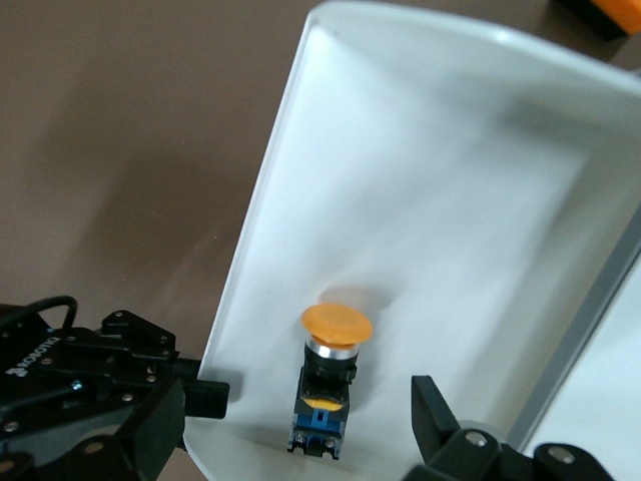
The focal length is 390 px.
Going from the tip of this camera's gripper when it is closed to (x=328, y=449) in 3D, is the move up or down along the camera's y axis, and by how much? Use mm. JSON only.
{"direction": "down", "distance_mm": 53}

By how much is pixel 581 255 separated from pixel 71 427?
0.879 feet

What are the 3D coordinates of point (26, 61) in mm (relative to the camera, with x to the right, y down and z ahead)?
(-314, -191, 408)

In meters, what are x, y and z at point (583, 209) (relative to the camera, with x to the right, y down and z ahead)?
(0.133, -0.016, 0.196)

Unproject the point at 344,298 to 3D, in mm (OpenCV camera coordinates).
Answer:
(12, 32, 224)

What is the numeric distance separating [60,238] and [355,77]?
17.00 inches

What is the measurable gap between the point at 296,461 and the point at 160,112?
1.199 ft

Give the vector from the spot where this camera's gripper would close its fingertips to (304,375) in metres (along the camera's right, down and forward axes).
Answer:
(0.001, 0.012, 0.045)

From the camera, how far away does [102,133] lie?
1.396 feet

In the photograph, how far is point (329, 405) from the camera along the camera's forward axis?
7.78 inches

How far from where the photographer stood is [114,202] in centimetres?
44.6

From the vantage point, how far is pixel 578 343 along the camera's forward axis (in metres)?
0.186

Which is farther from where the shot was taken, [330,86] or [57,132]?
[57,132]

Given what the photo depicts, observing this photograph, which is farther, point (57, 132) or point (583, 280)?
point (57, 132)

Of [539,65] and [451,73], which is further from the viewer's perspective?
[451,73]

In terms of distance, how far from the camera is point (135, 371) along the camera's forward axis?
22.8 centimetres

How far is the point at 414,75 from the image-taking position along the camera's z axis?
186mm

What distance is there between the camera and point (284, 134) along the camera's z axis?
202 millimetres

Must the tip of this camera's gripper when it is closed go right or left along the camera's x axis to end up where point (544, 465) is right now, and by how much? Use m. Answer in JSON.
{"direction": "right", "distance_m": 0.064}

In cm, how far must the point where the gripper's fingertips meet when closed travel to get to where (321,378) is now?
4.2

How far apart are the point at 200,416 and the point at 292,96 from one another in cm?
18.8

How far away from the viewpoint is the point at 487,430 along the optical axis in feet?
0.741

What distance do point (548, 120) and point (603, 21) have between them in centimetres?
28.1

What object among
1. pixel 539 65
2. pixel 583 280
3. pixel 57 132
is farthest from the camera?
pixel 57 132

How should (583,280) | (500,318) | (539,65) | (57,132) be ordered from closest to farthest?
(539,65), (583,280), (500,318), (57,132)

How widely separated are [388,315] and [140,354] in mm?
151

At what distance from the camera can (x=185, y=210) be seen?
0.446 metres
